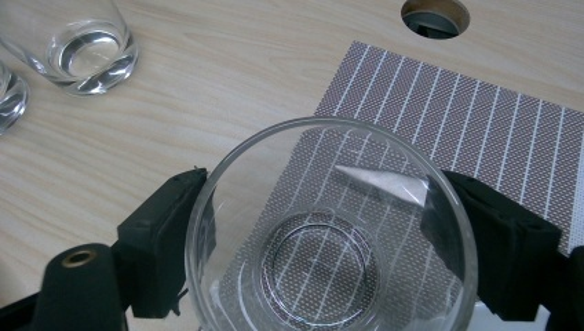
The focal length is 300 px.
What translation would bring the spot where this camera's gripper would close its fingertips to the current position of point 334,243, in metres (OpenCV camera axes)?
(0.013, 0.032, 0.042)

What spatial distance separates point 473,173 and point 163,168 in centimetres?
18.4

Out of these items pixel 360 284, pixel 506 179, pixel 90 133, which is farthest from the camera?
pixel 90 133

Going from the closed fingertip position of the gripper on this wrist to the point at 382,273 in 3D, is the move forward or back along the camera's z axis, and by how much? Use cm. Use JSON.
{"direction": "forward", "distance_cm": 2.5}

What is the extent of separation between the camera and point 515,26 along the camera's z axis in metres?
0.21

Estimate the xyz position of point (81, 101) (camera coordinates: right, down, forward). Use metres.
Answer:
(-0.147, -0.046, 0.209)

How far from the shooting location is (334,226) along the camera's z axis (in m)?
0.15

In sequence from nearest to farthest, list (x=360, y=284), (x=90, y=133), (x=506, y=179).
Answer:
1. (x=360, y=284)
2. (x=506, y=179)
3. (x=90, y=133)

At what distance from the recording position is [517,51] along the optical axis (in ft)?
0.68

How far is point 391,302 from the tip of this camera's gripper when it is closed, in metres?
0.06

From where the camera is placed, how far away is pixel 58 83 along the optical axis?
20.2cm

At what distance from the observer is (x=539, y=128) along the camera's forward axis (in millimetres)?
180

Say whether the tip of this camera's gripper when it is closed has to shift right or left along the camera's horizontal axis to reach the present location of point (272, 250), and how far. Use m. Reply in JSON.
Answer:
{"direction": "left", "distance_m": 0.018}

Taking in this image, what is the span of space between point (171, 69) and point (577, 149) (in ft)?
0.87

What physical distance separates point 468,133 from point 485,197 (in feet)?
0.42

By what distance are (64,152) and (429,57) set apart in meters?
0.25

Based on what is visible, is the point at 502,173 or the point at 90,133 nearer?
the point at 502,173

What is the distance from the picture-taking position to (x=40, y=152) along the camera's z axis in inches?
7.62

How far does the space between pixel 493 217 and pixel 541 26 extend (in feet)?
0.75

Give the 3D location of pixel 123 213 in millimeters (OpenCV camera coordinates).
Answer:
(-97, 27, 173)

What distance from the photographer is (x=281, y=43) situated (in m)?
0.22

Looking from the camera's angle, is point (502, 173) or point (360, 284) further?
point (502, 173)

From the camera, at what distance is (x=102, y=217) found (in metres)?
0.17

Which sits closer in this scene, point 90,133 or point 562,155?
point 562,155

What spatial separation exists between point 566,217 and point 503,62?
108 mm

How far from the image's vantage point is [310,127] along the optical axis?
7.8 centimetres

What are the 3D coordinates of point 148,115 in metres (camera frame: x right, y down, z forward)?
(-0.096, -0.034, 0.201)
